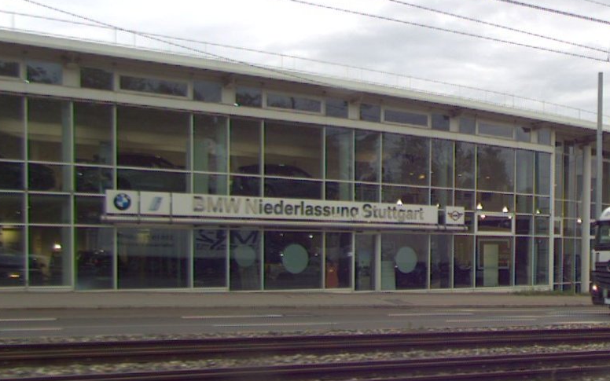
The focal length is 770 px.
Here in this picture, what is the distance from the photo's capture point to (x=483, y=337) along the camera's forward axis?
44.7ft

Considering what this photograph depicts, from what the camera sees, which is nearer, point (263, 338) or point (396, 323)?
point (263, 338)

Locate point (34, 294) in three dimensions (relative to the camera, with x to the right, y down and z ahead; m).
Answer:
(-7.59, 2.95, 24.40)

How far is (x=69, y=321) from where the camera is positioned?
56.0 ft

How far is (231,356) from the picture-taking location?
11215 millimetres

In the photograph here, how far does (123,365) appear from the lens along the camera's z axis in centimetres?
976

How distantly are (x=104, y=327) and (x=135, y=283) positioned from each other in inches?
586

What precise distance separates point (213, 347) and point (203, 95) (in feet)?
61.9

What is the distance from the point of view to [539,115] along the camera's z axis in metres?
37.0

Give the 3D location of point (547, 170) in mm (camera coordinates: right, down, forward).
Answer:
(12238, -1119, 38240)

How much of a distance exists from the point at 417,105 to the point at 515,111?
5647 millimetres

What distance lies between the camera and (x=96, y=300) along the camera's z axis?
24.0 m

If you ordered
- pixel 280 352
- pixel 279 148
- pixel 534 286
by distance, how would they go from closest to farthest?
pixel 280 352 → pixel 534 286 → pixel 279 148

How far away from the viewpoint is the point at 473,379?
30.3 ft

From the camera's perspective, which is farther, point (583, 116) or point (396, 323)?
point (583, 116)

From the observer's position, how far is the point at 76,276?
28272 mm

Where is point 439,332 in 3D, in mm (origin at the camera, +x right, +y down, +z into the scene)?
(2413, 2485, 13873)

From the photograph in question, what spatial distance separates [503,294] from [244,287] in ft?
32.1

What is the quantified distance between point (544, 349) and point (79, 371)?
6355mm

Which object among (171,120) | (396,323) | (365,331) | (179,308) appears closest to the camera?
(365,331)

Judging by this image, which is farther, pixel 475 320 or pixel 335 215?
pixel 335 215

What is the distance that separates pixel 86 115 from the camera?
7706 centimetres

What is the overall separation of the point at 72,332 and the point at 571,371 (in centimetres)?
835
